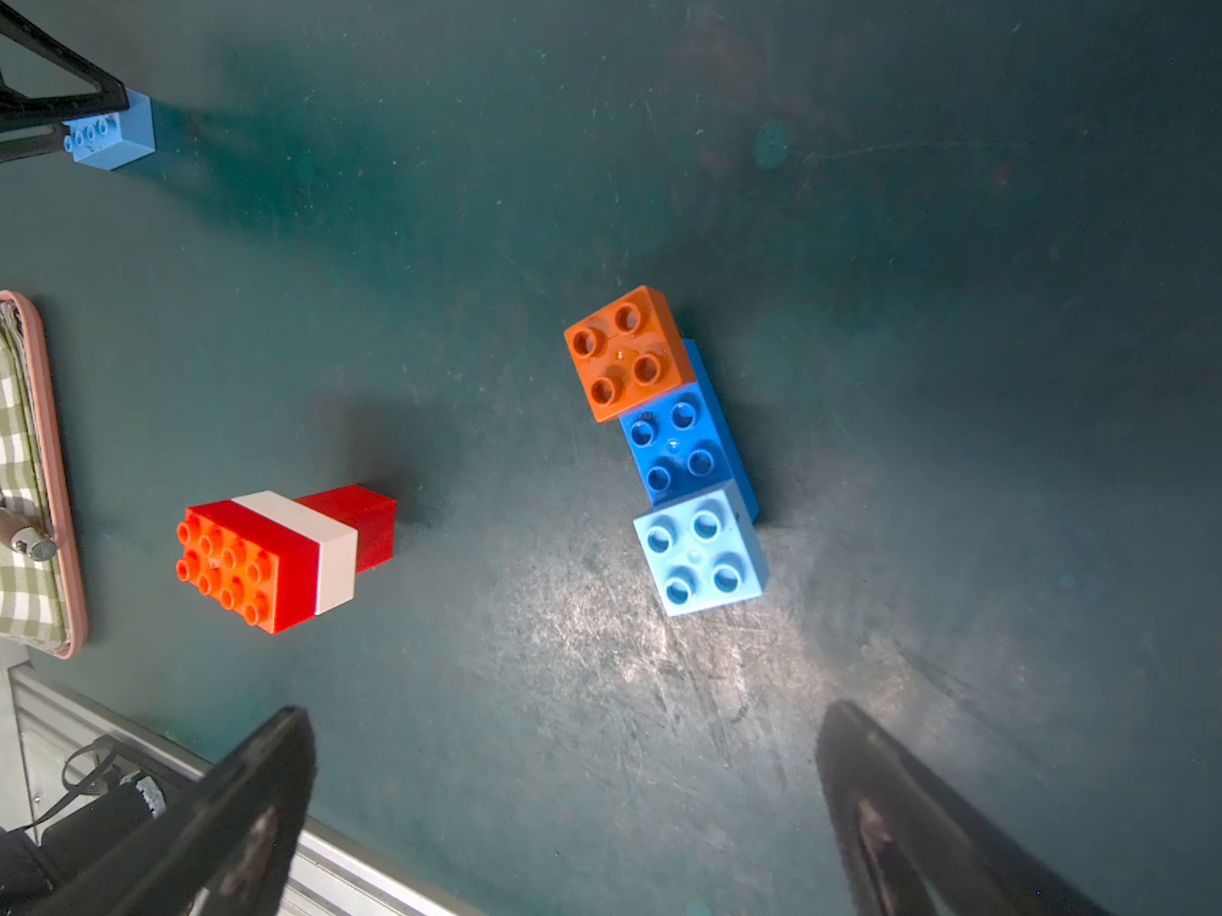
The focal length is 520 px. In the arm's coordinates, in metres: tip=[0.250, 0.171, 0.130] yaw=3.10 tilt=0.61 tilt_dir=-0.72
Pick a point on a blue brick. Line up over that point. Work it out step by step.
Blue brick: pixel (698, 539)
Where the gripper would land: (669, 599)
Offset right in the image ≈ 0.008 m
Offset up in the image ≈ 0.019 m
Image right, in the arm's axes = (cos(yaw), sin(yaw)) = (cos(3.10), sin(3.10)) = (-0.999, 0.042)
Image up, in the arm's axes = (-sin(yaw), cos(yaw)) = (-0.042, -0.999)
Move = offset right * image right + offset up * image up = 0.008 * (-0.999, 0.042) + 0.019 * (-0.042, -0.999) = (-0.009, -0.019) m
New position = tip + move = (0.250, 0.171) + (-0.009, -0.019) = (0.241, 0.152) m
Distance to move = sqrt((-0.009)^2 + (-0.019)^2) = 0.021 m
Lined up to begin with (within 0.02 m)? 0.021 >= 0.02, so no
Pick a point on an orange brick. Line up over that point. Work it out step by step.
Orange brick: pixel (627, 349)
Where the gripper would land: (669, 599)
Offset right in the image ≈ -0.017 m
Offset up in the image ≈ 0.073 m
Image right, in the arm's axes = (cos(yaw), sin(yaw)) = (cos(3.10), sin(3.10)) = (-0.999, 0.042)
Image up, in the arm's axes = (-sin(yaw), cos(yaw)) = (-0.042, -0.999)
Move = offset right * image right + offset up * image up = -0.017 * (-0.999, 0.042) + 0.073 * (-0.042, -0.999) = (0.014, -0.074) m
New position = tip + move = (0.250, 0.171) + (0.014, -0.074) = (0.264, 0.097) m
Distance to move = sqrt(0.014^2 + (-0.074)^2) = 0.075 m
Lined up to begin with (within 0.02 m)? 0.075 >= 0.02, so no
